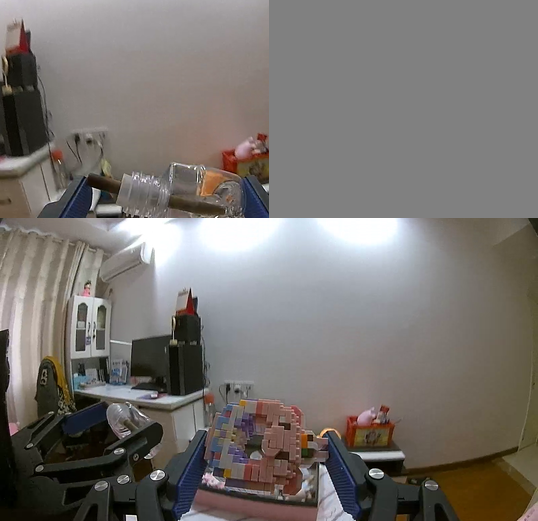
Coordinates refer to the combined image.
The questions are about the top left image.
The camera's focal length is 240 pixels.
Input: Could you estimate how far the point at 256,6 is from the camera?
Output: 143.4 cm
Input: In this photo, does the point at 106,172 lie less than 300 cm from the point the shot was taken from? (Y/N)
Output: Y
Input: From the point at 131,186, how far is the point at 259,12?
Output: 173.9 cm
